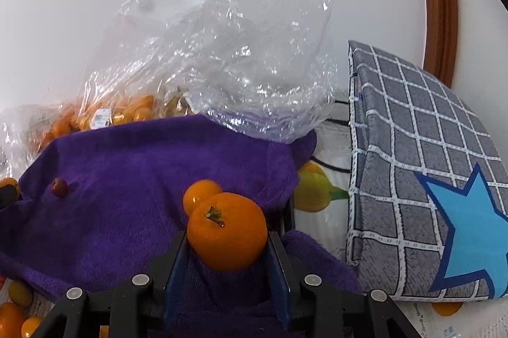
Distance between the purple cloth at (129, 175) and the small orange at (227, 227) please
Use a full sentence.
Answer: The actual distance between the purple cloth at (129, 175) and the small orange at (227, 227) is close to 172 millimetres.
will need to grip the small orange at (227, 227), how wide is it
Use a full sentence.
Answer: In reality, the small orange at (227, 227) is 39 millimetres wide.
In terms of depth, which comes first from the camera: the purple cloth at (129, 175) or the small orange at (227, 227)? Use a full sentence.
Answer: Comparing how far the purple cloth at (129, 175) and the small orange at (227, 227) are from the camera, the nearer is the small orange.
